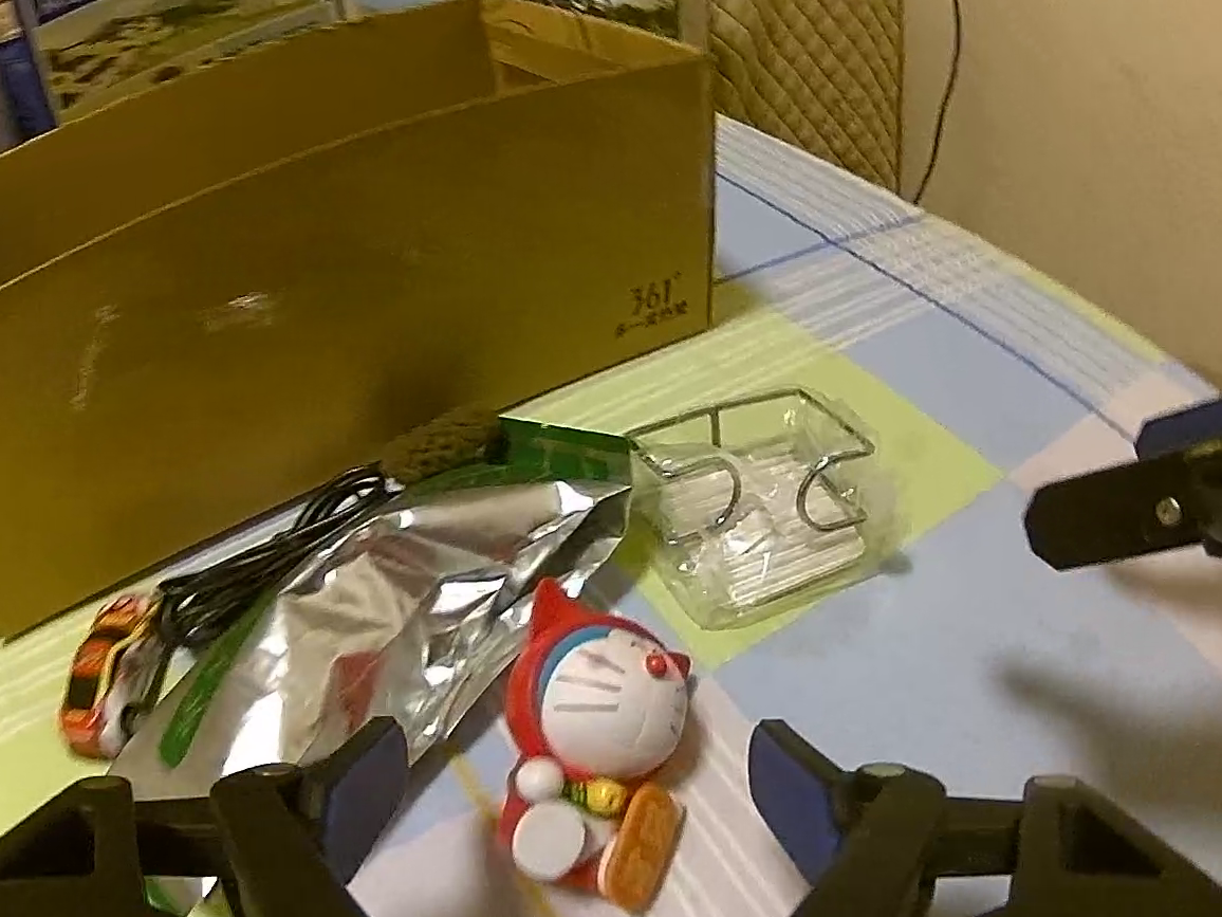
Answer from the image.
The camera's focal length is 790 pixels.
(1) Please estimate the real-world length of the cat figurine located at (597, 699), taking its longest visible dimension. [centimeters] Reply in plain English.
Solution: The physical length of the cat figurine located at (597, 699) comes to roughly 6.7 centimeters.
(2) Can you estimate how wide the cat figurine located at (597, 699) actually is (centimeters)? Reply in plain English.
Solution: Measured across, the cat figurine located at (597, 699) comes to 3.8 centimeters.
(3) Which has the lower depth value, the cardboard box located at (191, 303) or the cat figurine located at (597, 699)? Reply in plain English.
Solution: Between the cardboard box located at (191, 303) and the cat figurine located at (597, 699), the one more in the foreground is the cat figurine.
